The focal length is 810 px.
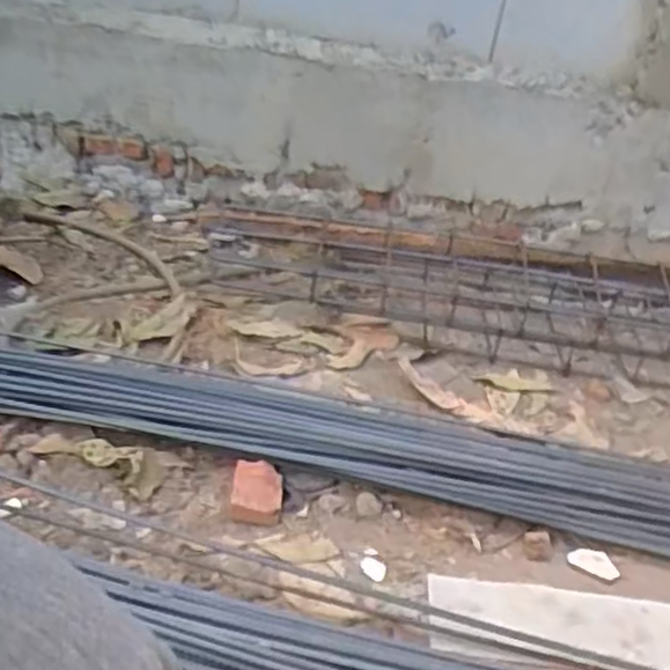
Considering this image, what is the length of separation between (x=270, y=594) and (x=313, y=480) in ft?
0.72

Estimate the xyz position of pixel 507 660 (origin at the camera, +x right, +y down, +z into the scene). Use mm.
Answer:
(220, 415, 1045)

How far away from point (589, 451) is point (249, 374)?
612 millimetres

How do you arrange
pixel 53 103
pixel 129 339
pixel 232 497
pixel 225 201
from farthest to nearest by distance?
1. pixel 225 201
2. pixel 53 103
3. pixel 129 339
4. pixel 232 497

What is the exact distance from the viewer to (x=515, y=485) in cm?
129.1

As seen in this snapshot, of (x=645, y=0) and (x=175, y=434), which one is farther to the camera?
(x=645, y=0)

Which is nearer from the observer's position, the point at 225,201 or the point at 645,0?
the point at 645,0

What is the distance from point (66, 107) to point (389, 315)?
79.4cm

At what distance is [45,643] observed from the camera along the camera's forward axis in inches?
7.07

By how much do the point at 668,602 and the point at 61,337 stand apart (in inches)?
40.98

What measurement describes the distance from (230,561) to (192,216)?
33.42 inches

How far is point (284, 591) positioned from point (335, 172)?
3.238 feet

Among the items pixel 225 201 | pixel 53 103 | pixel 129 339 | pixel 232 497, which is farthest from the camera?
pixel 225 201

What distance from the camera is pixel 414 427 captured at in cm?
138.0

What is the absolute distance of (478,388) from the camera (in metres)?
1.56

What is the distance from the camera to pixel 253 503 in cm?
120.3

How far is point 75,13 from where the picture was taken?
150.3cm

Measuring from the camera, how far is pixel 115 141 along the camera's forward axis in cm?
171.5

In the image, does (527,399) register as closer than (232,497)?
No

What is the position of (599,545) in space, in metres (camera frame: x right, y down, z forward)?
(0.404, 0.321, 1.250)

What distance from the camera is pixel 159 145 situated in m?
1.72

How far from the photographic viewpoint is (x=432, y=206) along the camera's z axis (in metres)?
1.82

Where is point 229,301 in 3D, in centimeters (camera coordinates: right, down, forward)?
(-20.7, -6.6, 157.8)
